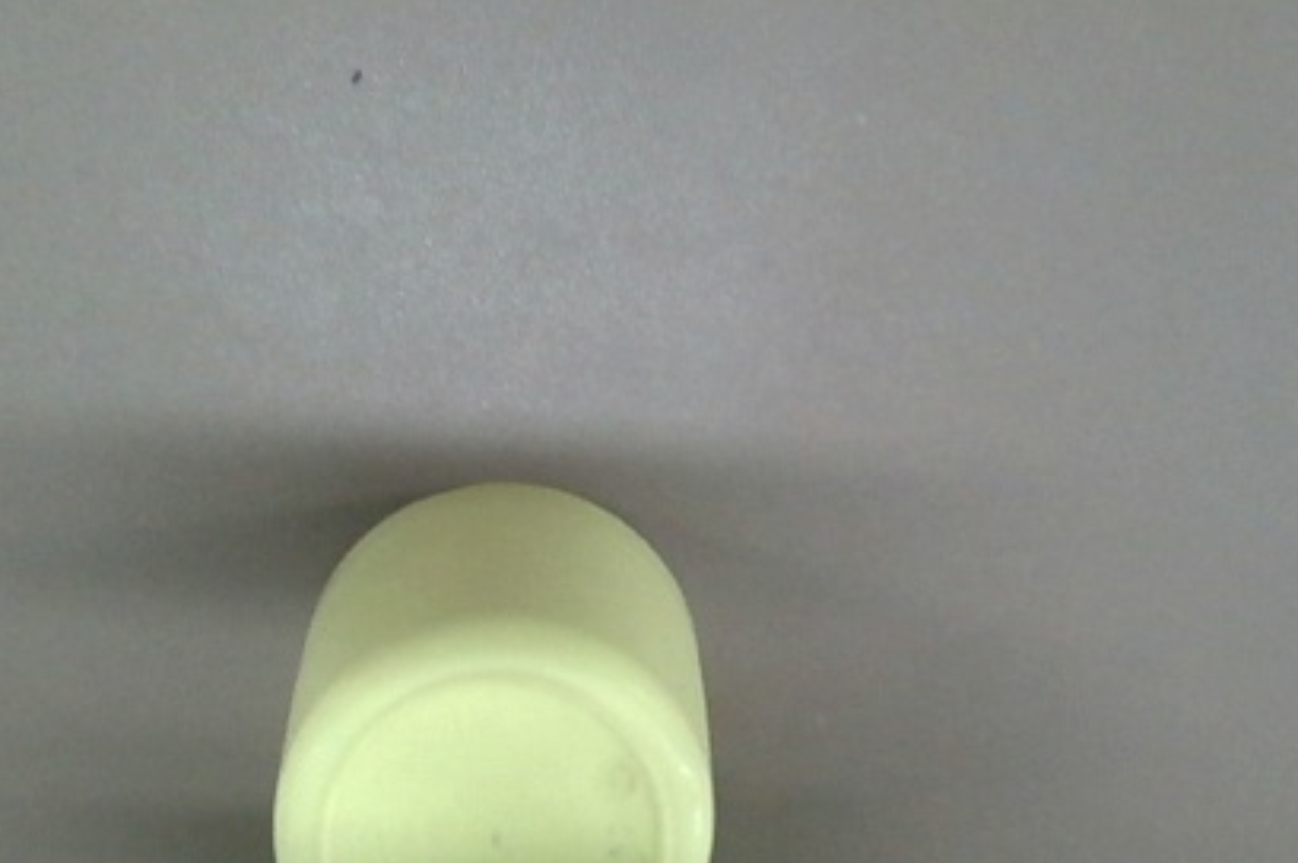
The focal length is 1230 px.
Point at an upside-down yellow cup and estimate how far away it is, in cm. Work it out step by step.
Pixel: (499, 756)
Edge pixels: (280, 759), (712, 759)
Span in the image = 712 − 280 = 432 px
True span ≈ 5.6 cm
Distance = focal length × true span ÷ span in the image = 1230 × 5.6 ÷ 432 = 15.9 cm
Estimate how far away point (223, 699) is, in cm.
23.3
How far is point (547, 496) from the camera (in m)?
0.228
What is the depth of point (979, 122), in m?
0.236
